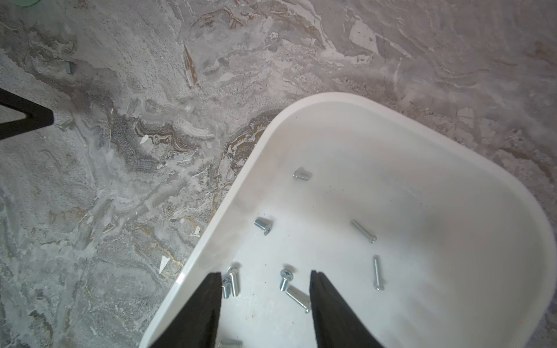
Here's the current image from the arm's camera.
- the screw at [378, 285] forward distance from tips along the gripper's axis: 1.8 in
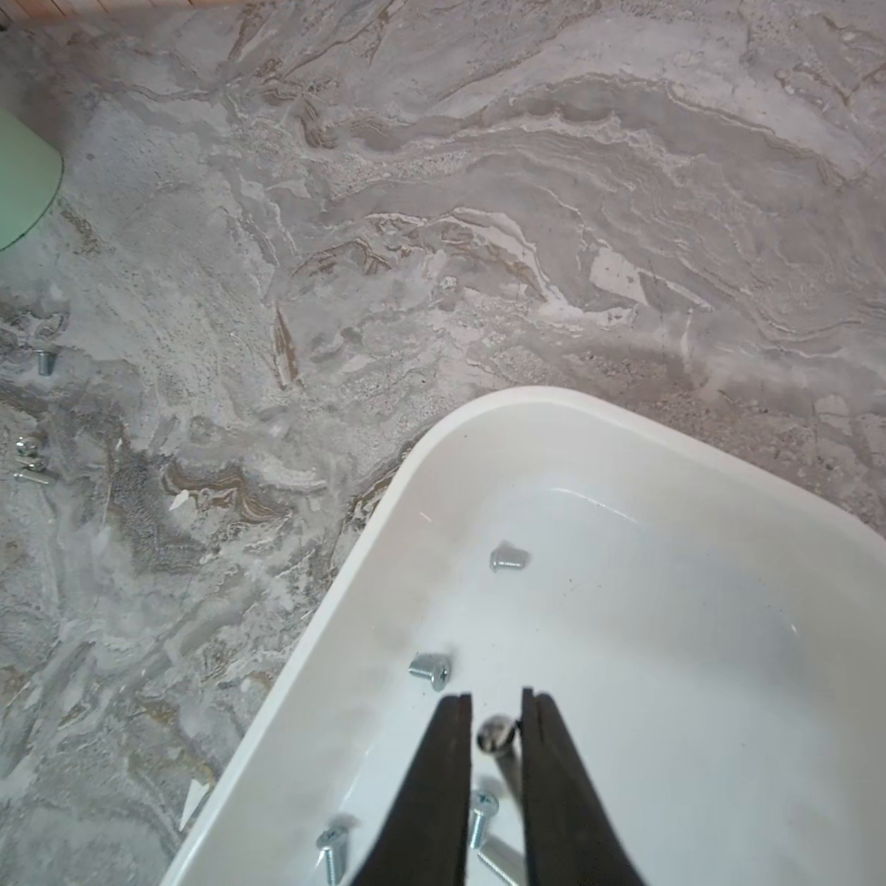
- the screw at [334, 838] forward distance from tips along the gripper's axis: 1.8 in
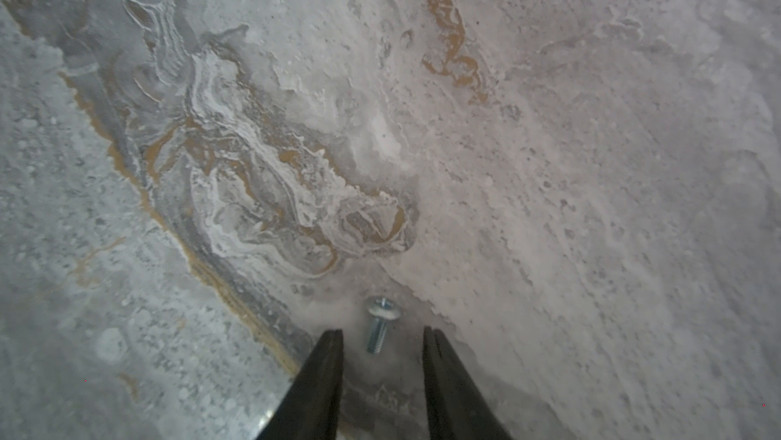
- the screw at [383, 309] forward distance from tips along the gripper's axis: 0.3 in
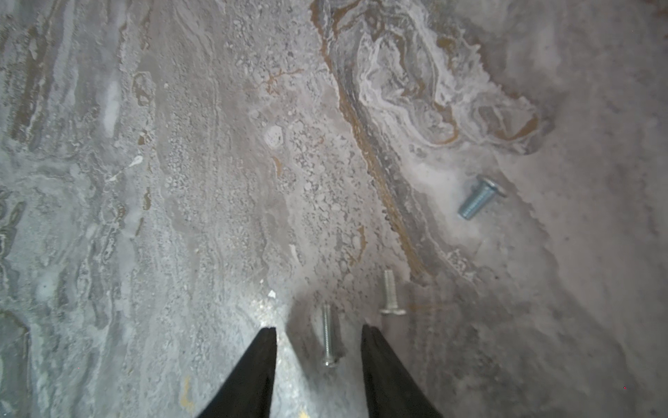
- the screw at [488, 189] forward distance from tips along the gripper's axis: 0.8 in
